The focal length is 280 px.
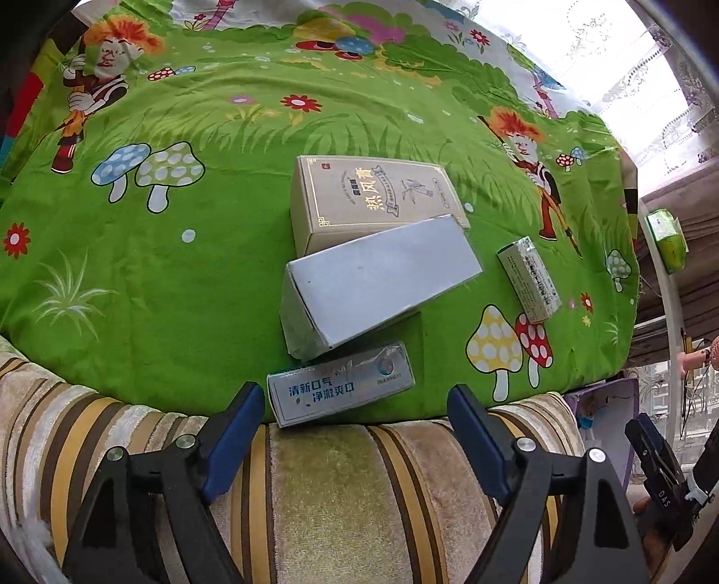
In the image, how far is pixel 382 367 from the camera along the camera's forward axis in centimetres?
13.2

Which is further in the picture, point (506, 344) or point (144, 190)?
point (506, 344)

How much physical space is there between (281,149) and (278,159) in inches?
0.45

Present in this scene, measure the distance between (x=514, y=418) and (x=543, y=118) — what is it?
51.4 centimetres

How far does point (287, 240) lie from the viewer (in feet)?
0.56

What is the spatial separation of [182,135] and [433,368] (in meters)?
0.27

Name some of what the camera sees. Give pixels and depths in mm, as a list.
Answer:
- green cartoon sheet [179,278]: 142 mm
- beige gold-trimmed box [373,198]: 134 mm
- plain grey box [378,288]: 104 mm
- small medicine box [530,280]: 201 mm
- flat white toothpaste carton [340,390]: 123 mm

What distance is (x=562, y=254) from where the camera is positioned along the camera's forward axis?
0.886 feet

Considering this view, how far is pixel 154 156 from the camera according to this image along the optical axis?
0.15 meters

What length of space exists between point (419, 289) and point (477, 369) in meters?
0.11

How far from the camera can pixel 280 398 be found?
11.4 centimetres

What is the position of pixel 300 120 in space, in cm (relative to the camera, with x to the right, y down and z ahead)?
(-4.8, -17.1, 20.3)

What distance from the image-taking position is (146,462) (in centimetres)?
5.9

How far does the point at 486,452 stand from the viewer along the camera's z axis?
2.91 inches

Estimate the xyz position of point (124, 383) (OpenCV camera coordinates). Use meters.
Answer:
(-0.132, 0.042, 0.115)

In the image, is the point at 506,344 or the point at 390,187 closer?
the point at 390,187

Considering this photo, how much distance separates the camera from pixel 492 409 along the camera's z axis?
0.18 meters

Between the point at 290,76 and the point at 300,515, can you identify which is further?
the point at 290,76
